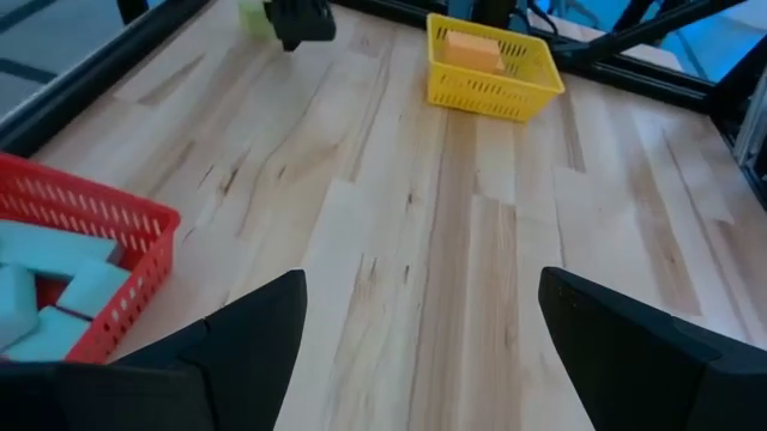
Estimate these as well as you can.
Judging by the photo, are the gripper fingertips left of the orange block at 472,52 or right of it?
Left.
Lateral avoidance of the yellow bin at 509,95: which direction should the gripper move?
Left.
